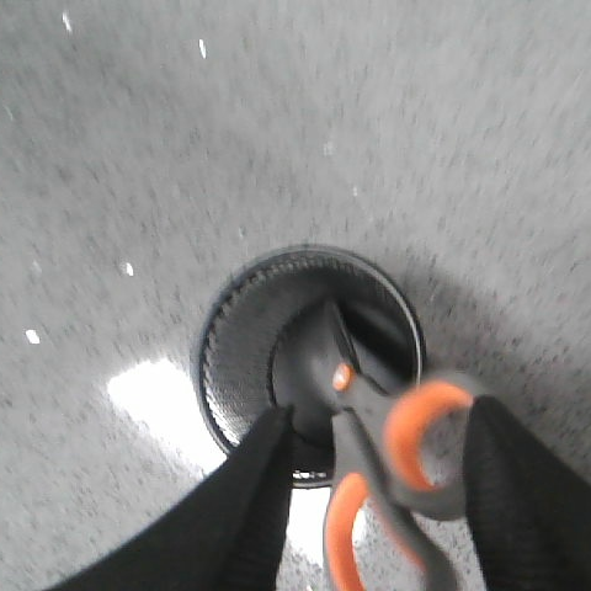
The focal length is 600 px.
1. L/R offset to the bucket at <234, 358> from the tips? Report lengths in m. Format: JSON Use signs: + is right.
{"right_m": -0.060}
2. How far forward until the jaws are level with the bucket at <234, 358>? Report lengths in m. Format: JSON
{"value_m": 0.125}
